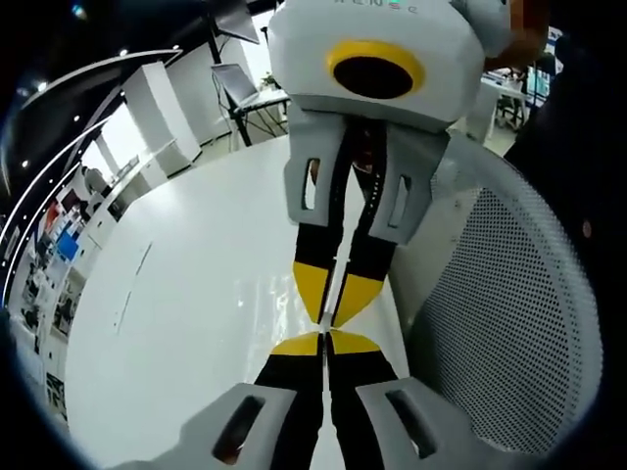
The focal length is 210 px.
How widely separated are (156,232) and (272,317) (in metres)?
0.50

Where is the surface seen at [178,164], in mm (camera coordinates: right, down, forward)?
(-2828, -1444, 3291)

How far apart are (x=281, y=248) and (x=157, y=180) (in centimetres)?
319.8

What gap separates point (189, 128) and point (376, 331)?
16.109 ft

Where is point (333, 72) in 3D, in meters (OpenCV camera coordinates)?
(0.004, -0.046, 0.045)

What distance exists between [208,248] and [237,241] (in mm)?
72

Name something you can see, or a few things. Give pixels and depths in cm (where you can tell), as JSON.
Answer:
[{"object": "white table", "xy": [176, 323], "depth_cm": 26.3}, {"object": "stand", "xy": [237, 117]}]

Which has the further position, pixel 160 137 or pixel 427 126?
pixel 160 137

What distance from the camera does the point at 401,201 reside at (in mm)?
98

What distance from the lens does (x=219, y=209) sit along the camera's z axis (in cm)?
45.6

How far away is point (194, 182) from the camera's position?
639mm

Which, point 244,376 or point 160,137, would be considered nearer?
point 244,376

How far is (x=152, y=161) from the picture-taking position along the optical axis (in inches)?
87.31

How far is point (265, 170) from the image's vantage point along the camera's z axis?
52.6 centimetres

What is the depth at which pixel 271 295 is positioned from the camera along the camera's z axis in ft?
0.89

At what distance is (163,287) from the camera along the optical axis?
0.33 metres

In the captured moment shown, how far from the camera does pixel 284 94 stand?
28.14 inches

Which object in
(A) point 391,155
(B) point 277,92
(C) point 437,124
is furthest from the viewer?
(B) point 277,92
